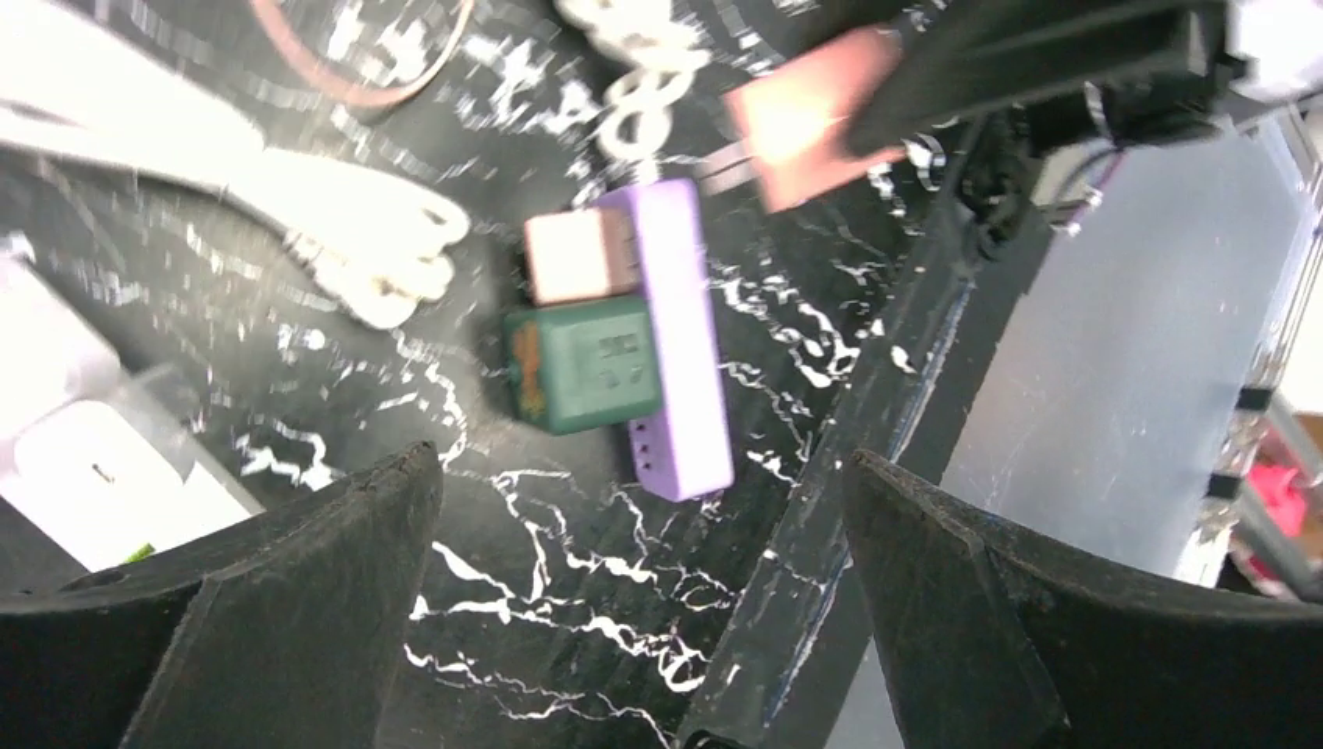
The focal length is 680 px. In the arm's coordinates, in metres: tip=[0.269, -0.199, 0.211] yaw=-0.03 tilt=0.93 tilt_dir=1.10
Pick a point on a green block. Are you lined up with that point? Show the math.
Green block: pixel (581, 351)
Going straight down, the gripper lands at: (434, 394)
Offset right in the picture ≈ 0.050 m
Offset up in the picture ≈ 0.022 m
Picture right, in the arm's axes = (cos(yaw), sin(yaw)) = (cos(-0.03), sin(-0.03)) = (1.000, -0.030)
Picture up, in the arm's axes = (-sin(yaw), cos(yaw)) = (0.030, 1.000)
Move = offset right × picture right + offset up × picture up = 0.050 × (1.000, -0.030) + 0.022 × (0.030, 1.000) = (0.051, 0.020) m
Goal = tip + move = (0.269, -0.199) + (0.051, 0.020) = (0.320, -0.179) m
Distance to move = √(0.051² + 0.020²) = 0.055 m
Lined up (within 0.02 m)? 0.055 ≥ 0.02, so no
